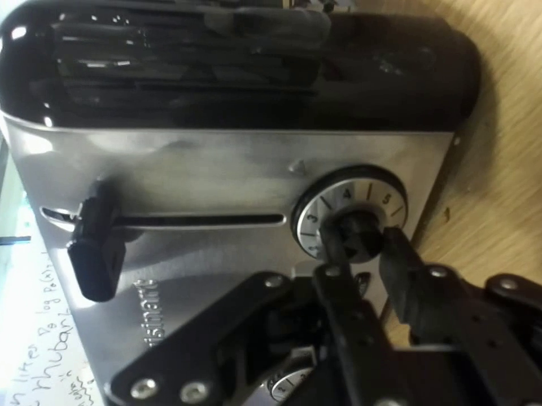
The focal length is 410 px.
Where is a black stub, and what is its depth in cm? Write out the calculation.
Position in the image: (97, 250)
Edge pixels: (84, 296), (108, 199)
Apparent size = √((108 − 84)² + (296 − 199)²) = 100 px
True size ≈ 3.4 cm
Depth = focal length × true size / apparent size = 410 × 3.4 / 100 = 13.9 cm
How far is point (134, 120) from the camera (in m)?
0.132
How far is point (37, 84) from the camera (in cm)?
12.7
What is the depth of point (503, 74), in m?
0.153
